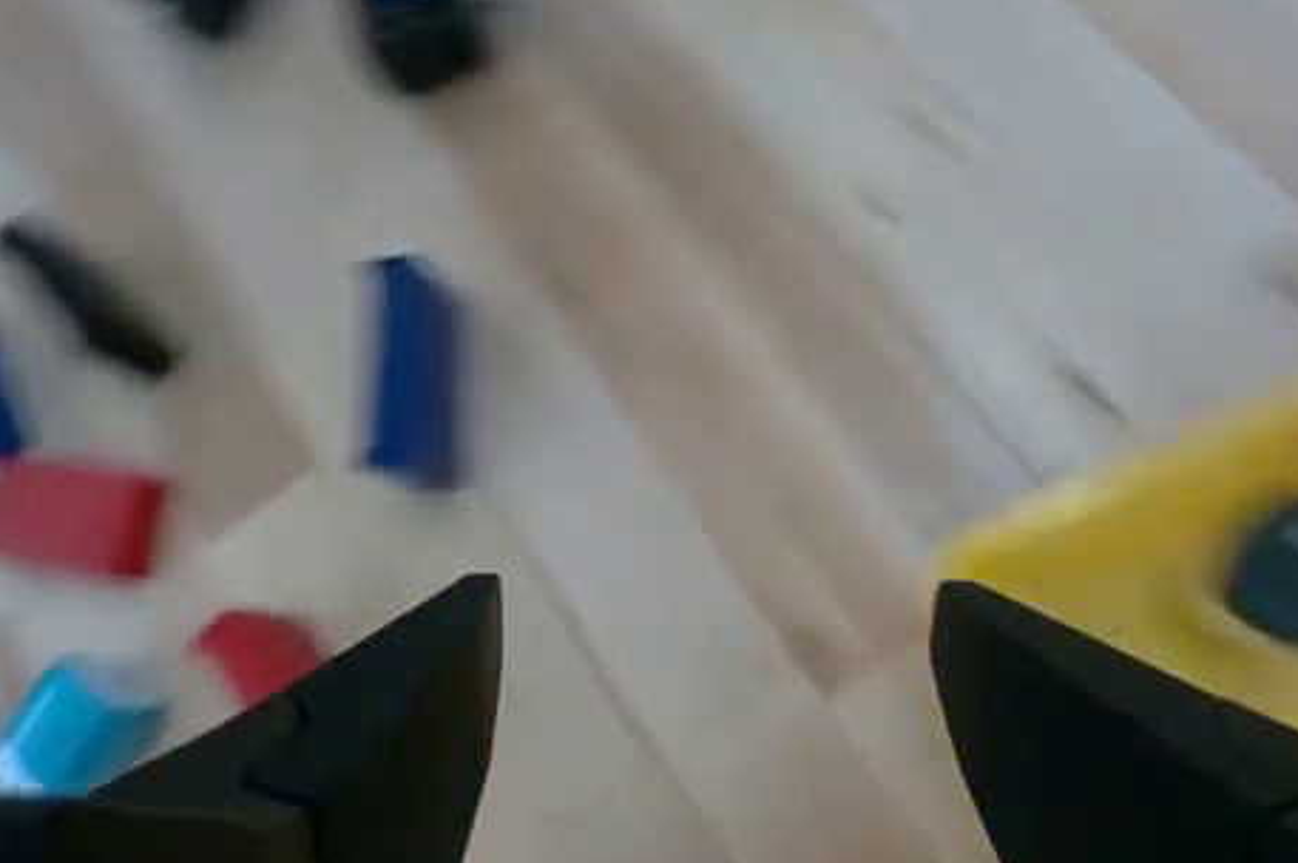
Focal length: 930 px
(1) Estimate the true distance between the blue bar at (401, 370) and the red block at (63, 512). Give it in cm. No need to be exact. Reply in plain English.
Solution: Estimated: 13 cm.
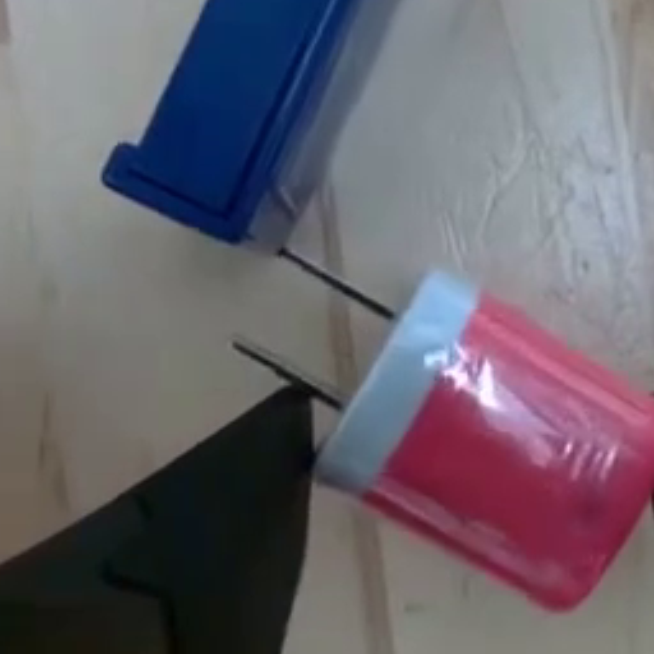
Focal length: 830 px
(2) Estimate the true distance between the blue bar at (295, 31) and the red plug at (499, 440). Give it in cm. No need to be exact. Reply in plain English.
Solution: Estimated: 5 cm.
